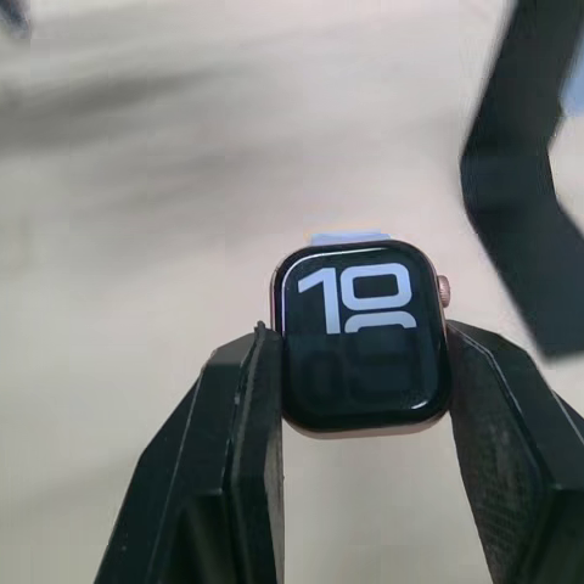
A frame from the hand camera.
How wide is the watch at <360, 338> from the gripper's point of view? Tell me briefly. Probably around 1.3 inches.
